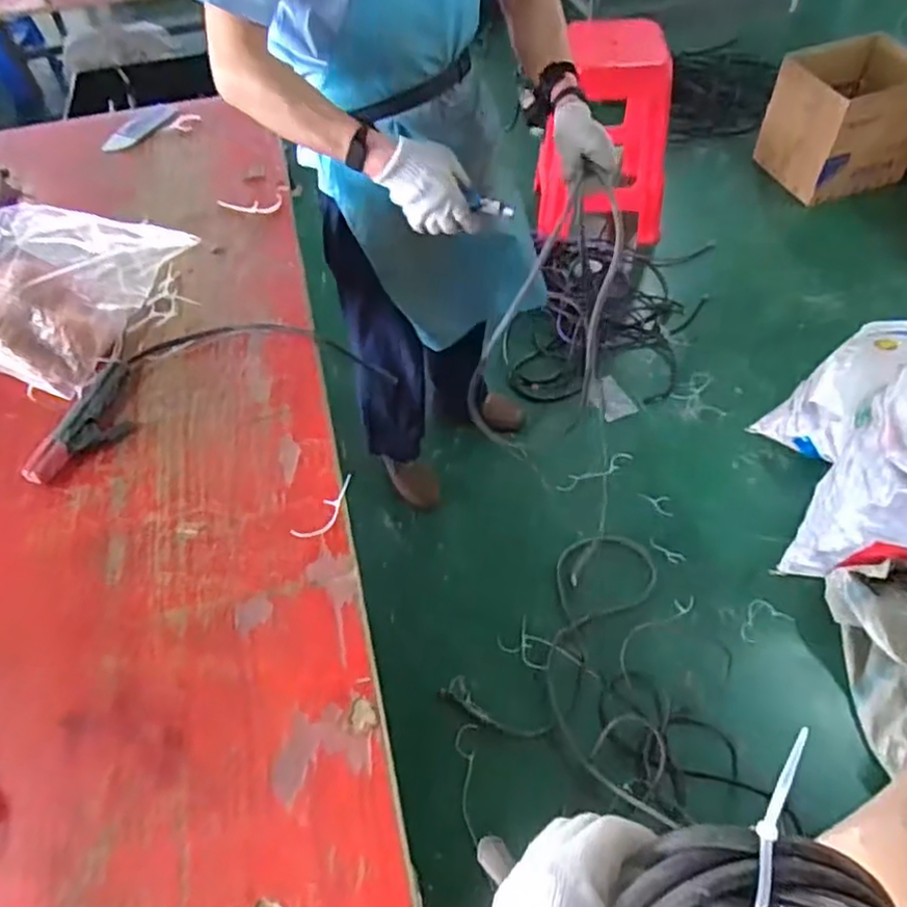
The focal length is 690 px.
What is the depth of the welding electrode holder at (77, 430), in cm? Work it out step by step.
Edges: (129, 364), (34, 484)
True span ≈ 21.0 cm
Span in pixels = √((129 - 34)² + (484 - 364)²) = 153 px
Distance from the camera = focal length × true span / span in pixels = 690 × 21.0 / 153 = 94.7 cm
